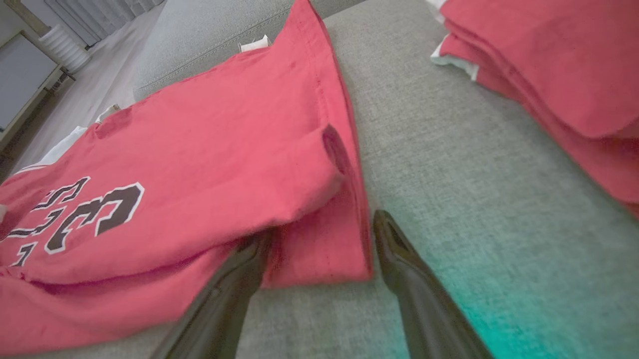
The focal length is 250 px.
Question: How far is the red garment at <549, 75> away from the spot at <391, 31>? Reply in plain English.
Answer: My estimate is 12.1 centimeters.

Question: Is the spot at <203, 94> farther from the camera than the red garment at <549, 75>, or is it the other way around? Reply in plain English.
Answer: The spot at <203, 94> is the more distant one.

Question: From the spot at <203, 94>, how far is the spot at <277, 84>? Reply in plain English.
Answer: About 7.9 centimeters.

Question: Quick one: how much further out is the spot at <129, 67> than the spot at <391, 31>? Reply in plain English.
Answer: Depth difference is 158.1 centimeters.

